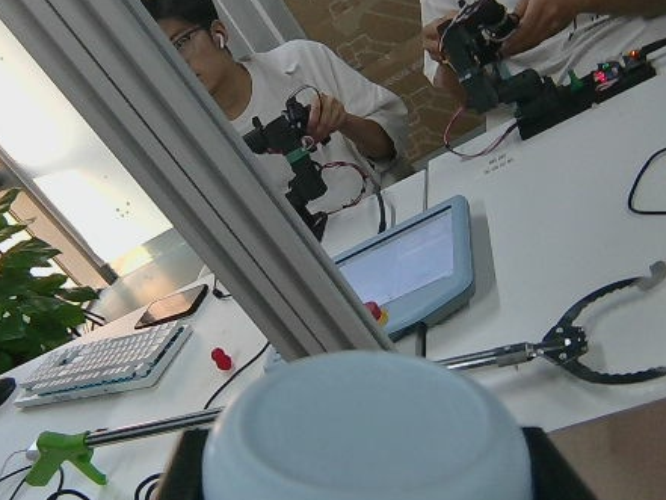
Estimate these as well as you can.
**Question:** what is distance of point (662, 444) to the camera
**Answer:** ~46.7 centimetres

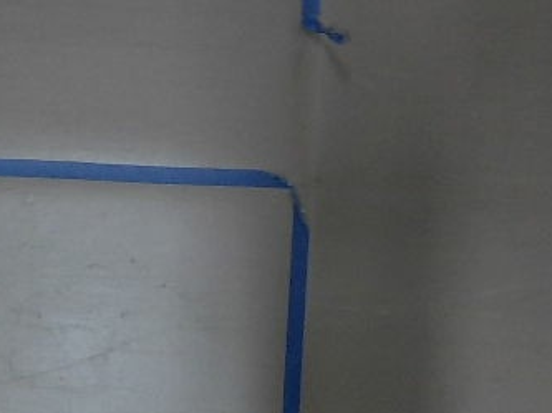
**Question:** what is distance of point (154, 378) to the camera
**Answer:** ~44.8 centimetres

